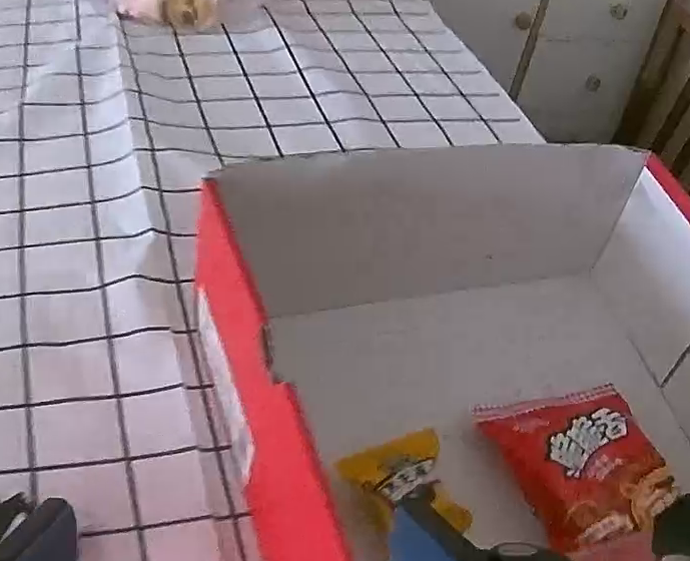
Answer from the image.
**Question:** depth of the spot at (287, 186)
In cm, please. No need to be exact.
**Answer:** 36

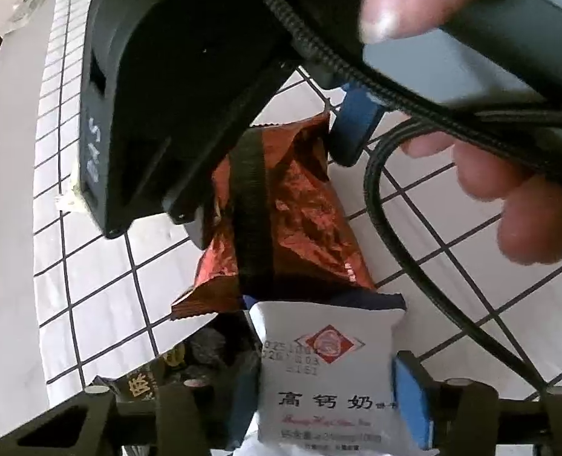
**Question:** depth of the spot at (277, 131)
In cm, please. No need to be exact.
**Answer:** 20

